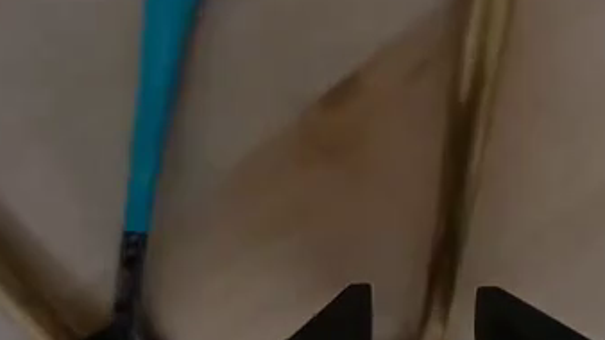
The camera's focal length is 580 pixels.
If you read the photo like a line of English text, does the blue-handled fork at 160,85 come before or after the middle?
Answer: before
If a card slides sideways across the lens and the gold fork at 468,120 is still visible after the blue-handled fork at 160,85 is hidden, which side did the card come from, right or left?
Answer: left
